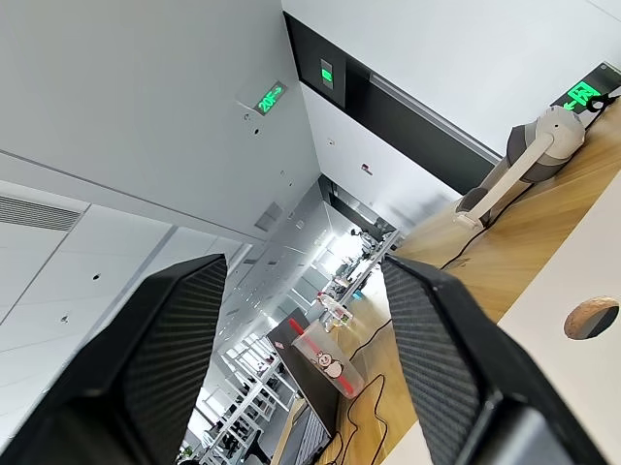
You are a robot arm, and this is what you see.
| 3D distance between the spot at [586, 422] and the spot at [578, 248] (centimetres) | 22.0 |
| depth difference (the spot at [586, 422] farther than the spot at [197, 359]) (centimetres) | 11.7 |
| line length the spot at [197, 359] to the spot at [133, 196] (centimetres) | 219.6 |
| the spot at [181, 388]-the spot at [578, 248] closer to camera | spot at [181, 388] |
| depth to the spot at [166, 314] (centimetres) | 6.5 |
